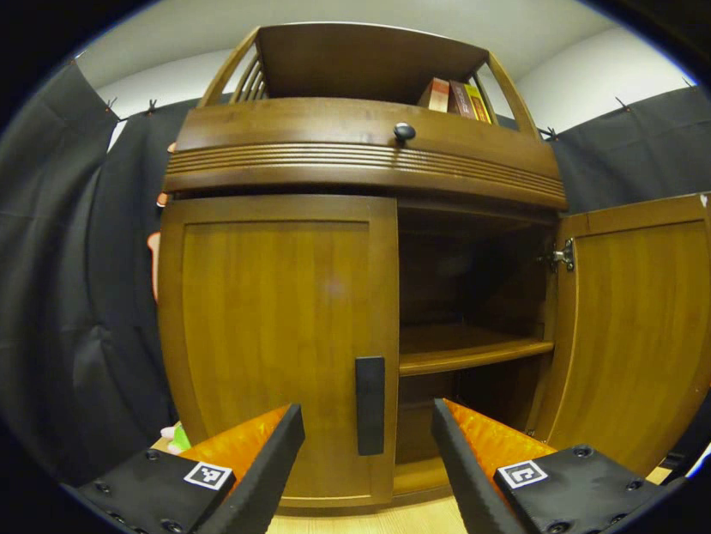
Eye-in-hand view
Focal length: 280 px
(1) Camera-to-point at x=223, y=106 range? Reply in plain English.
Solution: The camera depth at the point at x=223, y=106 is 11.1 inches.
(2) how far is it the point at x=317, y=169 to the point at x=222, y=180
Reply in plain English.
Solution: A straight line from the point at x=317, y=169 to the point at x=222, y=180 would be 4.2 inches long.
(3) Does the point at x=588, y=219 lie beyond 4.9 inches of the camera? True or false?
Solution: True.
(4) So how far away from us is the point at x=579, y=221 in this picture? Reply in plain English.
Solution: The camera's distance to the point at x=579, y=221 comes out to 11.9 inches.
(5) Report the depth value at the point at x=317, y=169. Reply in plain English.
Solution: The estimated depth of the point at x=317, y=169 from the camera is 11.1 inches.
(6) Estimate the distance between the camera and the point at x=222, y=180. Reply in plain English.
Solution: The picture puts the point at x=222, y=180 at a depth of 10.4 inches.
